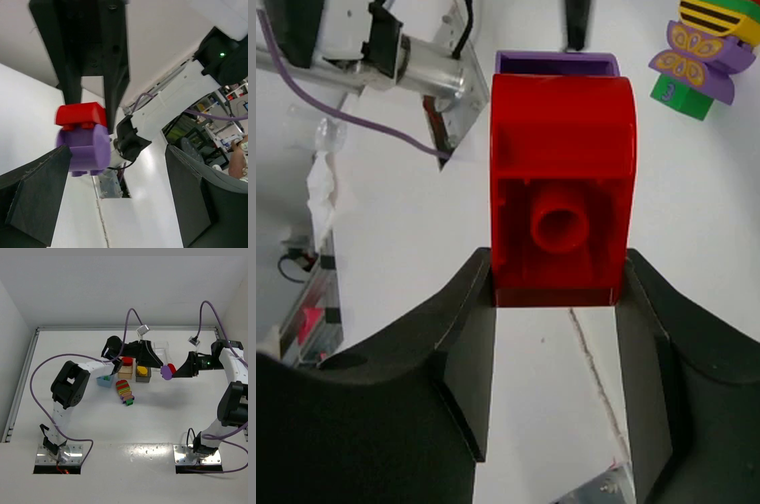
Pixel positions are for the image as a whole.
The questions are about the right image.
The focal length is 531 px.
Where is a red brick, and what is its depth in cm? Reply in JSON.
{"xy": [561, 188], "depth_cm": 11.9}
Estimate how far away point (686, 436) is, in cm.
6.7
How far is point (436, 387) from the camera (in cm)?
7.4
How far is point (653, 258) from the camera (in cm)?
41.2
